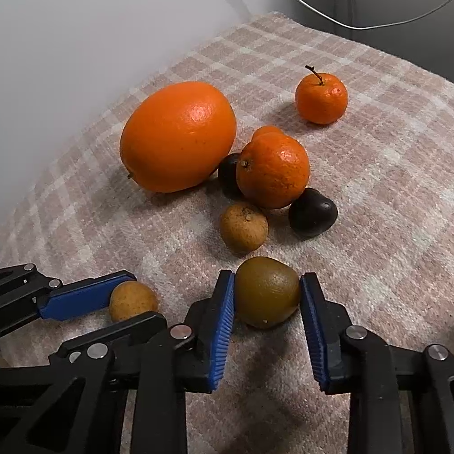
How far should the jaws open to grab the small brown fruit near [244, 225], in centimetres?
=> roughly 2.7 cm
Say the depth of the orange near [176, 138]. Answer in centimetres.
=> Around 14.9 cm.
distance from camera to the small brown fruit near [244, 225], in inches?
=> It's about 5.7 in away.
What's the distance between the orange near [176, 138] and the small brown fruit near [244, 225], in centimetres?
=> Roughly 6.3 cm in a straight line.
